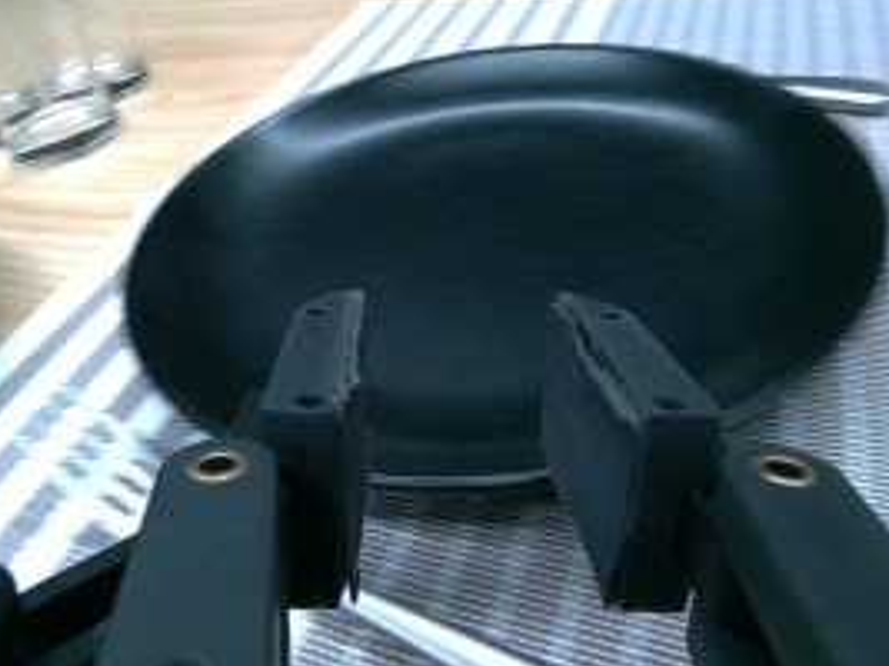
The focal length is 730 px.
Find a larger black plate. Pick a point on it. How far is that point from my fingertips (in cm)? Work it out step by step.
Where the fingertips would meet: at (454, 372), depth ~ 11.2 cm
Larger black plate: at (491, 181), depth ~ 25.1 cm
Forward = object depth - fingertip depth = 25.1 - 11.2 = 13.9 cm
Right of the fingertips ~ 2.4 cm
Down from the fingertips ~ -5.8 cm
Straight-line distance = sqrt(forward**2 + right**2 + down**2) = sqrt(13.9**2 + 2.4**2 + (-5.8)**2) = 15.3 cm
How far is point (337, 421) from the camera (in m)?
0.074
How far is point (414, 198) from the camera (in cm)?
25.1
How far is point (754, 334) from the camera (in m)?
0.170
